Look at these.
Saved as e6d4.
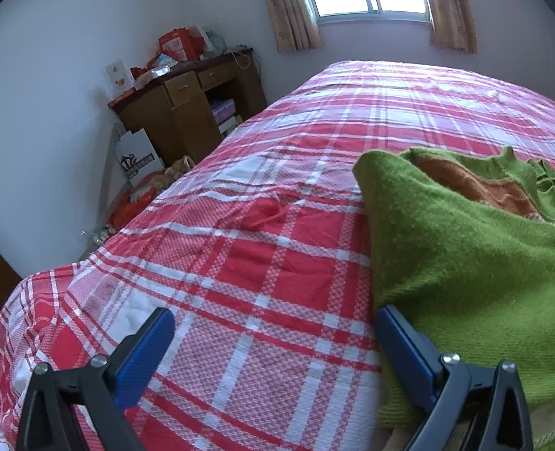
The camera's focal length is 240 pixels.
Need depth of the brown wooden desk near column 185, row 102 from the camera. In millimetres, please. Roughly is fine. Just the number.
1215

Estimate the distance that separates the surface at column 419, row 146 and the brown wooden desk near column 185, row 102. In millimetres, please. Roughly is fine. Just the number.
1377

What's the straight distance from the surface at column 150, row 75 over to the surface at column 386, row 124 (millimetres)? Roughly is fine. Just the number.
1313

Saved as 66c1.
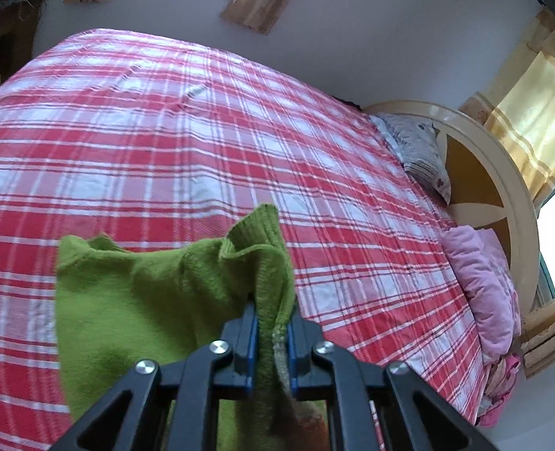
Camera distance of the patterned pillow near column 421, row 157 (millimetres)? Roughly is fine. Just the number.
995

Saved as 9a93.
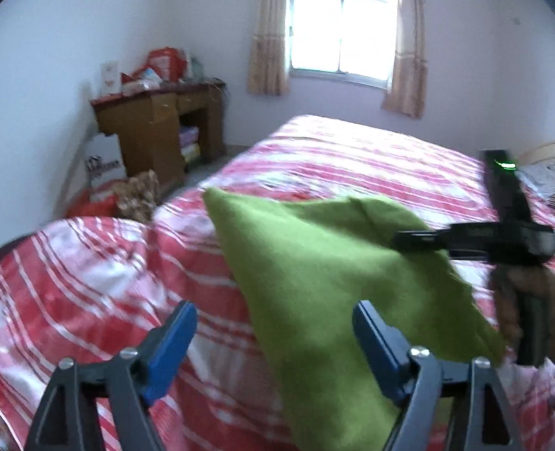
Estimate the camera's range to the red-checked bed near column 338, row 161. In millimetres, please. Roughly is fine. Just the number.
566

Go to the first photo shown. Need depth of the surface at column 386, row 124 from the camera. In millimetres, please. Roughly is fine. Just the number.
266

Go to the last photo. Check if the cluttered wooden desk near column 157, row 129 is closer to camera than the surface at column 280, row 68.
Yes.

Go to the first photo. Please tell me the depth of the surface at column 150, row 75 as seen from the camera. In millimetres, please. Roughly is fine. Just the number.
1002

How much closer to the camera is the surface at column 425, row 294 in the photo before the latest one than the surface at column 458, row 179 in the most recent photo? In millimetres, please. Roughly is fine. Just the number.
156

